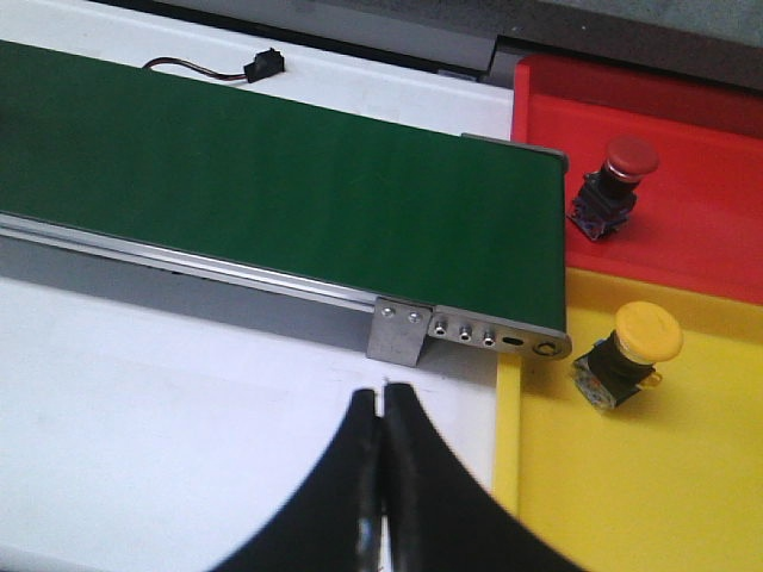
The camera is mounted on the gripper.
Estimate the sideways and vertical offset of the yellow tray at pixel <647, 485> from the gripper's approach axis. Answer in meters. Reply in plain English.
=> Shift 0.16 metres right and 0.17 metres down.
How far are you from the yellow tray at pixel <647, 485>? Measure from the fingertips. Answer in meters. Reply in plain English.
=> My estimate: 0.30 metres.
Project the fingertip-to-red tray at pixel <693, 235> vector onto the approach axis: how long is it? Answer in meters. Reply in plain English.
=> It's 0.36 metres.
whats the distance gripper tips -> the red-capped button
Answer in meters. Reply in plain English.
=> I estimate 0.36 metres.
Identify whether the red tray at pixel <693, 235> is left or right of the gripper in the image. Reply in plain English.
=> The answer is right.
